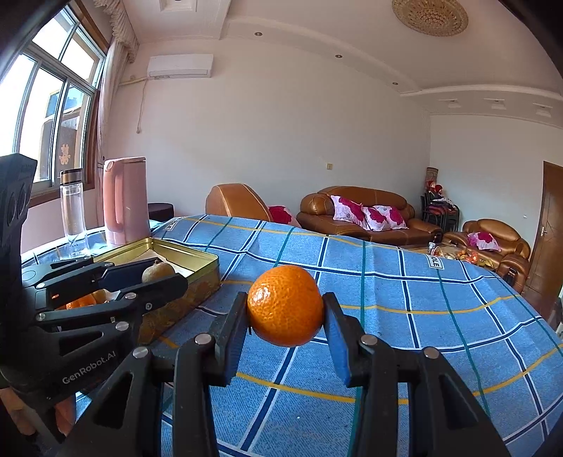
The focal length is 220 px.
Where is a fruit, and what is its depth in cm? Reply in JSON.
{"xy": [284, 302], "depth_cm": 9.8}
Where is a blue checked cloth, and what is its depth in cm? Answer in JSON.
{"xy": [286, 403], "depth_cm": 15.0}
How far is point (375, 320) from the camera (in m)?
0.261
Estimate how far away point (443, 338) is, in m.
0.212
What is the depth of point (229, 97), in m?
2.104
